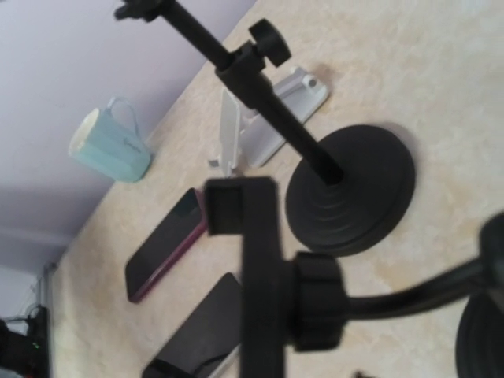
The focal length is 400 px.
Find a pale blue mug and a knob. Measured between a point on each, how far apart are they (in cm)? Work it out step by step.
Pale blue mug: pixel (114, 150), depth ≈ 56.6 cm
Knob: pixel (272, 46), depth ≈ 21.4 cm
Difference in the image plane ≈ 20.8 cm
Depth difference = 56.6 - 21.4 = 35.2 cm
Total distance = sqrt(difference in the image plane^2 + depth difference^2) = sqrt(20.8^2 + 35.2^2) = 40.9 cm
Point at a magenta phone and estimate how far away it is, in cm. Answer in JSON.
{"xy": [184, 224], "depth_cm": 44.5}
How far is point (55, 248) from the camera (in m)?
0.752
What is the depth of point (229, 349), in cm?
31.3
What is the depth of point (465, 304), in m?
0.213
